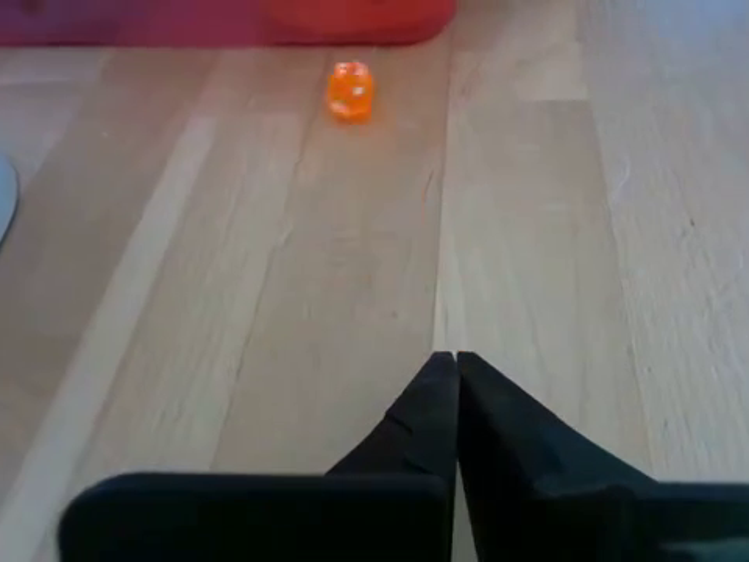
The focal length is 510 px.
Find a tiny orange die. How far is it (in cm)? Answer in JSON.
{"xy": [351, 91], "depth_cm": 17.6}
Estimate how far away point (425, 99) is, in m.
0.19
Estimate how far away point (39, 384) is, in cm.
13.6
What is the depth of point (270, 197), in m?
0.17
